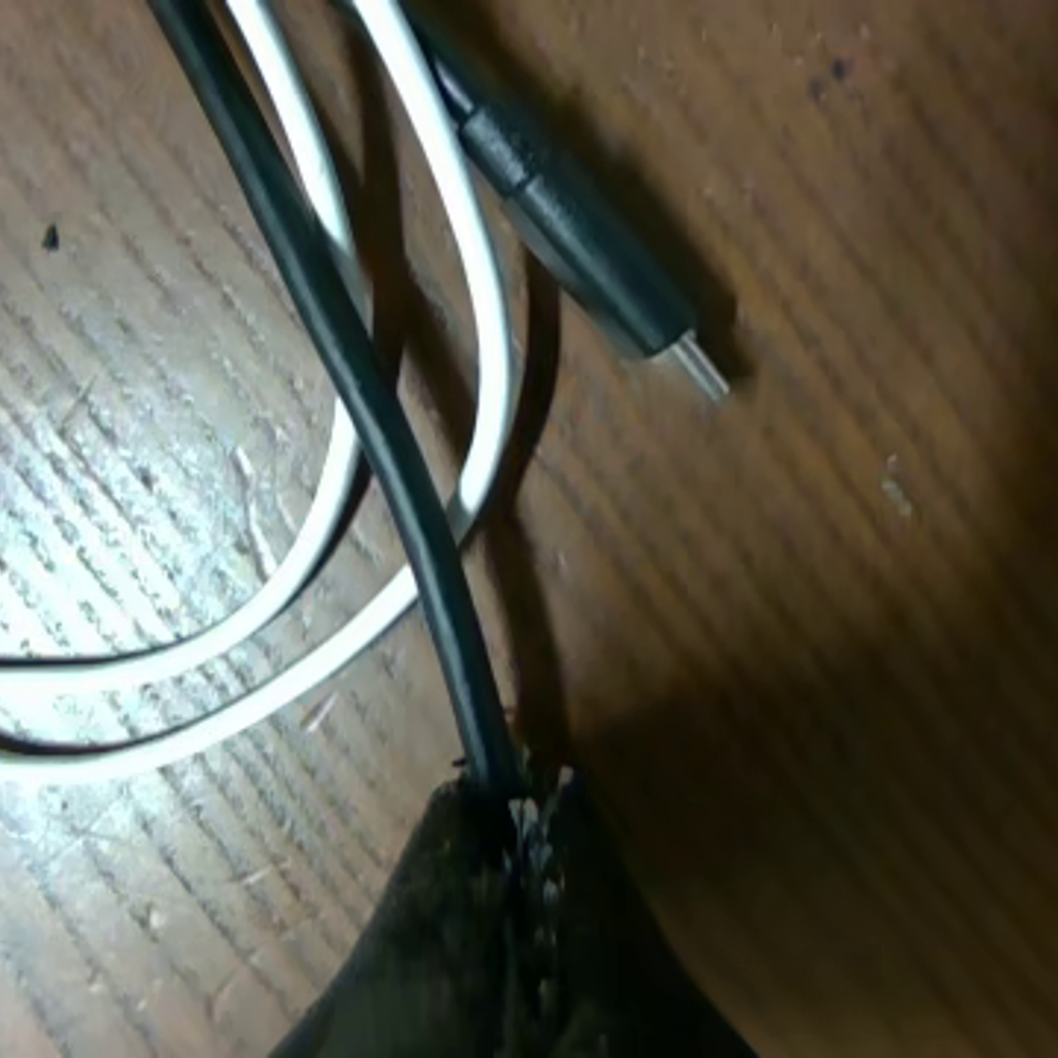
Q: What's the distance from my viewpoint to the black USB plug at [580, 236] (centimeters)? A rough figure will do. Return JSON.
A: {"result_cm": 8}
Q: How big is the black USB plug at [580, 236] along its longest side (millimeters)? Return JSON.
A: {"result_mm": 39}
